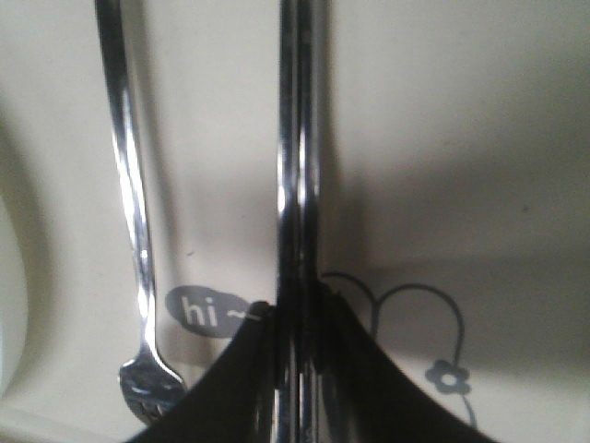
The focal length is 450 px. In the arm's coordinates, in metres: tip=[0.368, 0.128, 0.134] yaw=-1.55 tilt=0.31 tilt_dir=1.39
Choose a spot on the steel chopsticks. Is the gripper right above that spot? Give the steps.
Steel chopsticks: at (297, 138)
Spot straight below the gripper: (312, 319)
Offset right in the picture ~ -0.005 m
Offset up in the picture ~ 0.048 m
Picture right, in the arm's axes = (cos(yaw), sin(yaw)) = (cos(-1.55), sin(-1.55)) = (0.021, -1.000)
Picture up, in the arm's axes = (-sin(yaw), cos(yaw)) = (1.000, 0.021)
Move = offset right * picture right + offset up * picture up = -0.005 * (0.021, -1.000) + 0.048 * (1.000, 0.021) = (0.048, 0.006) m
Goal = tip + move = (0.368, 0.128) + (0.048, 0.006) = (0.416, 0.134) m
Length of the move = sqrt(0.048**2 + 0.006**2) = 0.048 m
Lined up (within 0.02 m)? 0.048 >= 0.02, so no
